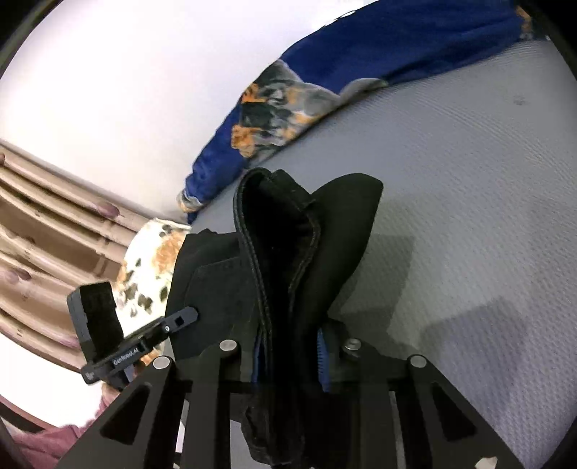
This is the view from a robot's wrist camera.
**Question:** For my depth test, please say which of point column 468, row 168 and point column 277, row 56 is the farther object.
**Answer:** Point column 277, row 56.

**Question:** Which one's nearer, point column 188, row 293 or point column 123, row 270?
**Answer:** Point column 188, row 293.

**Question:** How far would I have to move to get from point column 156, row 328 to point column 277, row 56 in a straight line in cm?
**Answer:** 44.1 cm.

**Question:** So how far is point column 446, row 392 from point column 118, row 354 in cm?
**Answer:** 24.8 cm.

**Question:** I want the one farther from the camera, point column 446, row 392 or point column 156, row 328.
**Answer:** Point column 156, row 328.

**Question:** Depth of point column 118, row 354 from the viewer in cm?
**Answer:** 15.1 cm.

